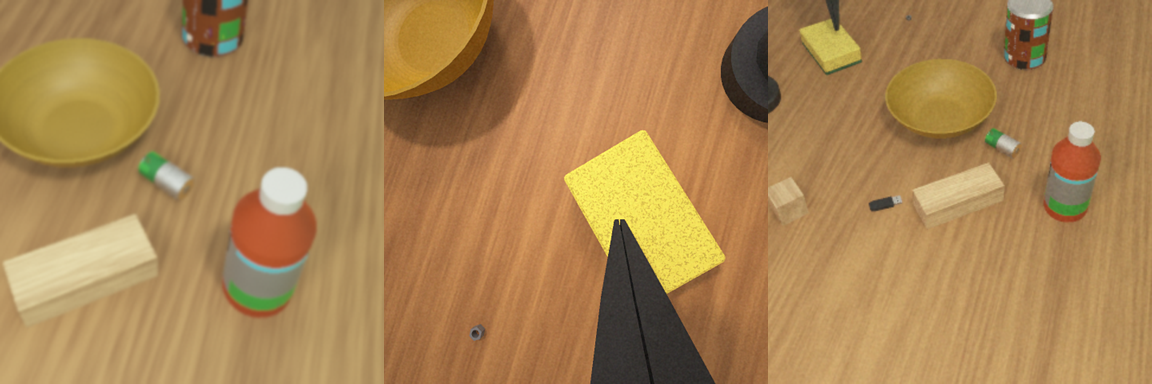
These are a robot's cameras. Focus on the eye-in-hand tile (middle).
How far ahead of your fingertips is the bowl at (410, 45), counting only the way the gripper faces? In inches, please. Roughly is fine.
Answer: Roughly 5 inches
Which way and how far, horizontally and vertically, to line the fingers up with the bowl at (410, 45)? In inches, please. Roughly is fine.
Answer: Left: 8 inches and up: 5 inches
